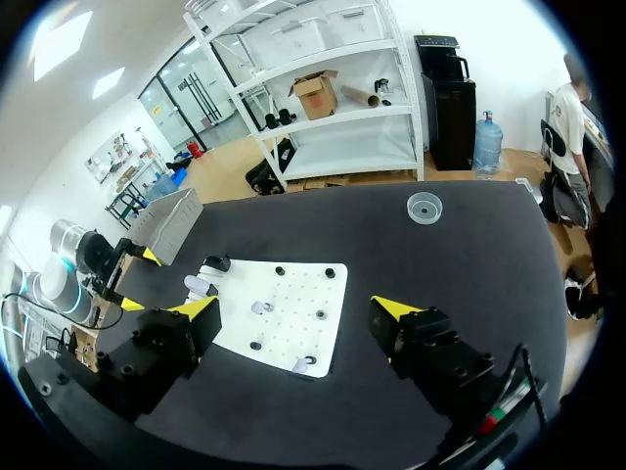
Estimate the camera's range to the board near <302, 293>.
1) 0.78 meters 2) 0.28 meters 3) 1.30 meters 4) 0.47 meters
2)
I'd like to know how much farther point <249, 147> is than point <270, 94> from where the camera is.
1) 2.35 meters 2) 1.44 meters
2)
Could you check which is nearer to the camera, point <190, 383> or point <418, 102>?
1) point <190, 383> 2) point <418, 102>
1)
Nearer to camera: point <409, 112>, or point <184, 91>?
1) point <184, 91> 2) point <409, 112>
2)
